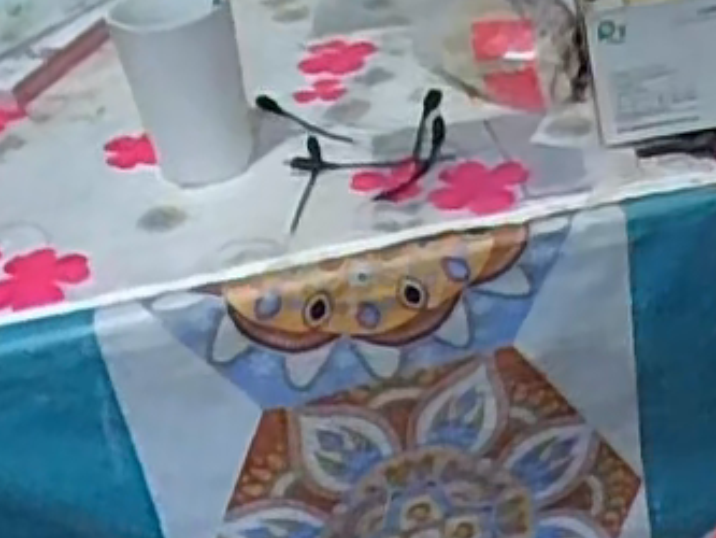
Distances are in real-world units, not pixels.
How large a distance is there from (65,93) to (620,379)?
480 millimetres

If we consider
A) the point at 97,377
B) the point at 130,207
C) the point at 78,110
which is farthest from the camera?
the point at 78,110

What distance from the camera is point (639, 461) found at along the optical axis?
2.785ft

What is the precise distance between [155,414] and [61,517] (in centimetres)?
9.3

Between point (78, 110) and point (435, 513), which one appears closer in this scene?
point (435, 513)

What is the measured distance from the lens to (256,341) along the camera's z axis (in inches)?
29.56

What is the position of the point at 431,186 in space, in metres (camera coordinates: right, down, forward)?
(0.047, -0.053, 0.791)

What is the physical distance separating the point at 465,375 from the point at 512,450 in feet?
0.25

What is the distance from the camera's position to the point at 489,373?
0.80 metres

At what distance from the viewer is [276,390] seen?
30.29 inches

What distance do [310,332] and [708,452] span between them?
306 mm

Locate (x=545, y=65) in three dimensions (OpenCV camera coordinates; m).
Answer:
(0.130, -0.142, 0.846)

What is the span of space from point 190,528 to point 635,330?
1.031 feet

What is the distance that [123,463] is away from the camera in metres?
0.78

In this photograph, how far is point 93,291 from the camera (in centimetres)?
76.4

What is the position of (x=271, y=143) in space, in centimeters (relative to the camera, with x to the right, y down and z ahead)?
(-6.0, -8.8, 86.7)

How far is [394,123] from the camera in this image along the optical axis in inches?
34.17

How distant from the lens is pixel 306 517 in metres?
0.82

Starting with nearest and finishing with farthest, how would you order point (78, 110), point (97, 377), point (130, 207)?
1. point (97, 377)
2. point (130, 207)
3. point (78, 110)

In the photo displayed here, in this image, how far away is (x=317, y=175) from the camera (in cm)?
82.0

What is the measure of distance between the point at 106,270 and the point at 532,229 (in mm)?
263

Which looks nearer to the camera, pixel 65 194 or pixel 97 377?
pixel 97 377

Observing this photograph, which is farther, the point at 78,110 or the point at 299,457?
the point at 78,110
